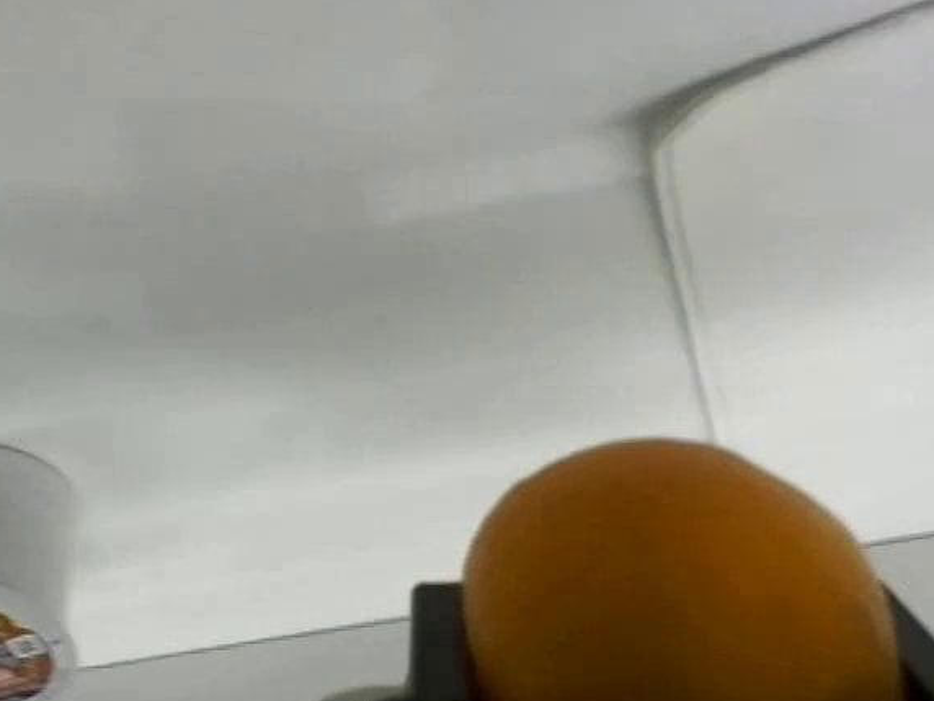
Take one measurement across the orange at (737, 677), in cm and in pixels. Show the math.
Physical size ≈ 4.9 cm
Opposite edges: (474, 677), (900, 677)
Size in the image = 900 - 474 = 426 px
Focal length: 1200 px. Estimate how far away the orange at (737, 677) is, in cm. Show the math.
Distance = focal length * physical size / size in the image = 1200 * 4.9 / 426 = 13.8 cm
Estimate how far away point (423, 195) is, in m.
0.232
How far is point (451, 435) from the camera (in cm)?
28.1
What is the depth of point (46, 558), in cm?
26.6
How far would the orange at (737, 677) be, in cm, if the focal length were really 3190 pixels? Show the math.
Distance = focal length * physical size / size in the image = 3190 * 4.9 / 426 = 36.7 cm
